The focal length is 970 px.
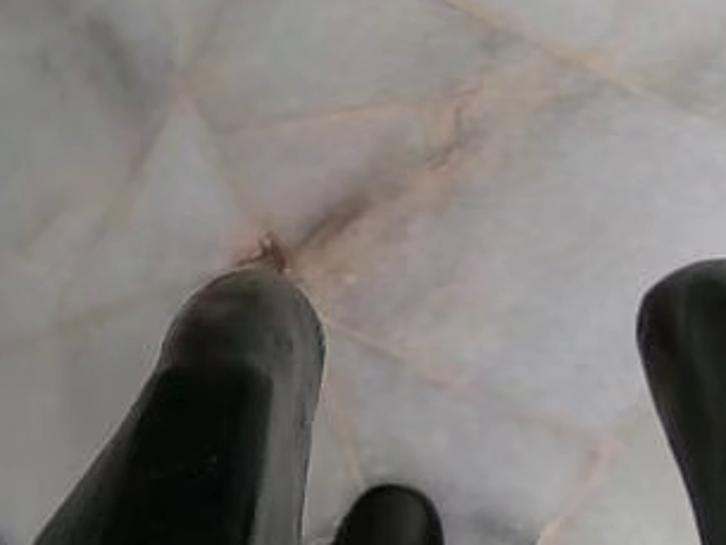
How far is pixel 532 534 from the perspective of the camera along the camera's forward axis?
61.0cm

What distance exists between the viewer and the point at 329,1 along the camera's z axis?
68.1cm

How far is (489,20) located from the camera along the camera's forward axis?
0.666 m

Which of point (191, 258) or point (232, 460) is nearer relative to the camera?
point (232, 460)

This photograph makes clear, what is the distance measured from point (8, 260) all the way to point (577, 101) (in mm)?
410

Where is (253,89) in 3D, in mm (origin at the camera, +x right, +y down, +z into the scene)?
(-78, -127, 677)

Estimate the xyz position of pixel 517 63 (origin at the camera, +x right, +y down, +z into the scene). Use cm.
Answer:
(10.3, -14.0, 65.8)

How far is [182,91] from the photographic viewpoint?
683mm

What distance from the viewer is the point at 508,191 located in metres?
0.645

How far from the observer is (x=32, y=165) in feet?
2.255

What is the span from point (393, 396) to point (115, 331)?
198 millimetres

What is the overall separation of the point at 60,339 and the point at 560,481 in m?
0.353

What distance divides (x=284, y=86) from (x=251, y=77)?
1.00 inches

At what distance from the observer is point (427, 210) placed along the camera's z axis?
649 millimetres

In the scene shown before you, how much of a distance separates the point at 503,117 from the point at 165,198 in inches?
9.42

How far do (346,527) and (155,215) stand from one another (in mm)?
251

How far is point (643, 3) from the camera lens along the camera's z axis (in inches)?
25.85

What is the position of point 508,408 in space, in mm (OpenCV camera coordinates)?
(93, 89, 623)

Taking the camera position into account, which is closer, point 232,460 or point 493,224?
point 232,460

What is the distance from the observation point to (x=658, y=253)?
629 mm
